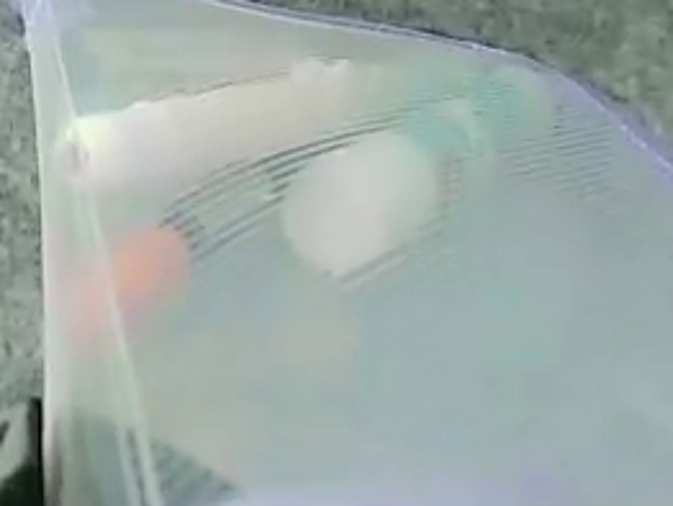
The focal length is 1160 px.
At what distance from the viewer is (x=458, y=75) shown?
277 mm

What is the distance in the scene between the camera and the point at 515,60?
0.961 ft

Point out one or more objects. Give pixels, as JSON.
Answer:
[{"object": "pouch", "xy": [453, 353]}, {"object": "cream stick", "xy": [196, 127]}, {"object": "white eraser", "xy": [355, 204]}]

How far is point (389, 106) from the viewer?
0.259 meters

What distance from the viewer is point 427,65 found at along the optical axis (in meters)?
0.275

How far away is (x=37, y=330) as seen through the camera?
0.872 ft

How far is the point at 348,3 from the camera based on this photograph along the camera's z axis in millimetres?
282
